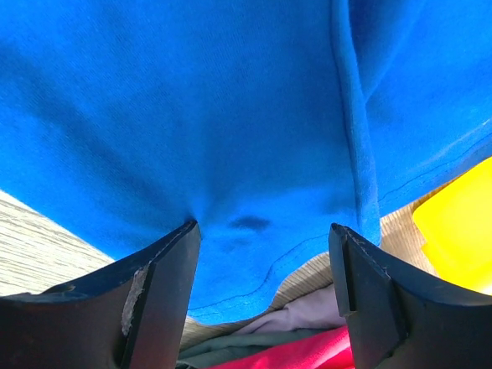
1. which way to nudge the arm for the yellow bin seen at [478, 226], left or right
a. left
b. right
b
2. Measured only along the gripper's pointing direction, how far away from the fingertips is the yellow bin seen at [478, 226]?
0.5 inches
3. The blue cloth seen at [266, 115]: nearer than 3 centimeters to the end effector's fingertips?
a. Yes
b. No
b
